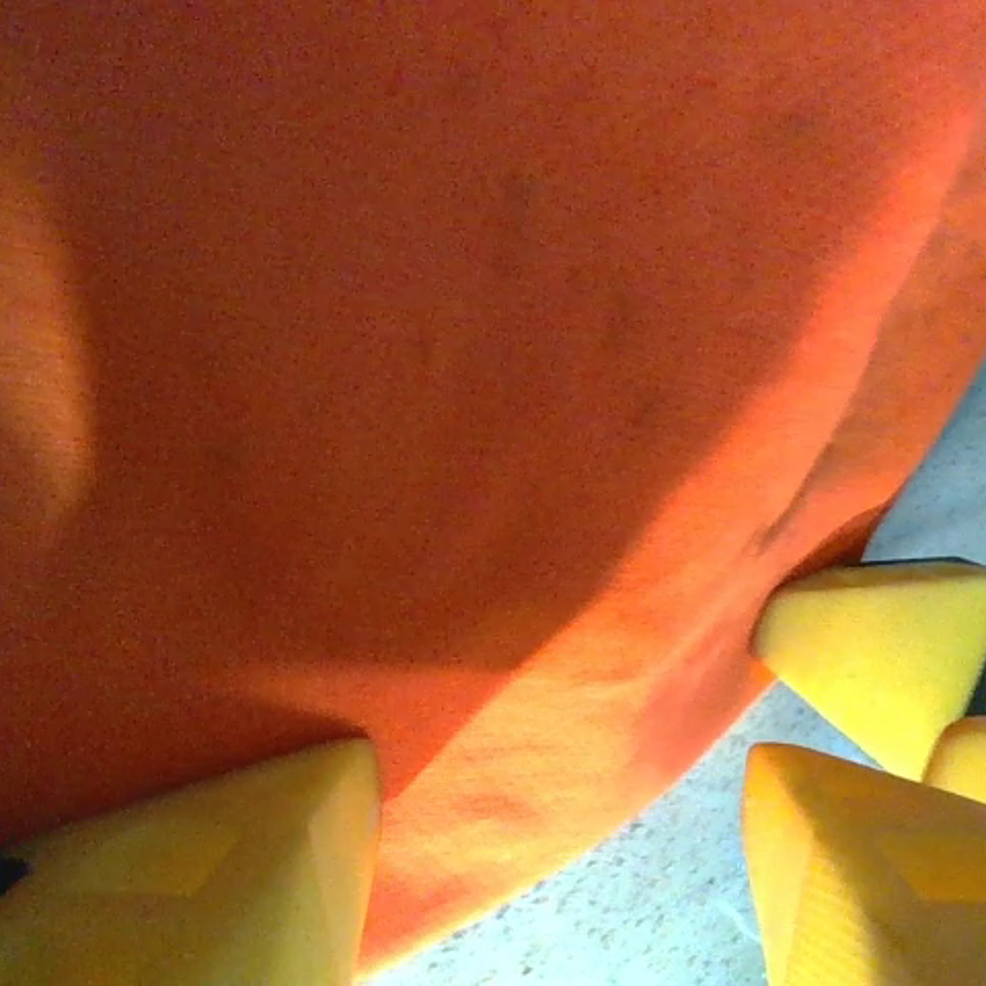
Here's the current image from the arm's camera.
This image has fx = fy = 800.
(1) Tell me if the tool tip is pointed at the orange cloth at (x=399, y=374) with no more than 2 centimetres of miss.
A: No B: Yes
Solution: A: No
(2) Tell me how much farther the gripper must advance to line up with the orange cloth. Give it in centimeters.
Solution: 1.2 centimetres.
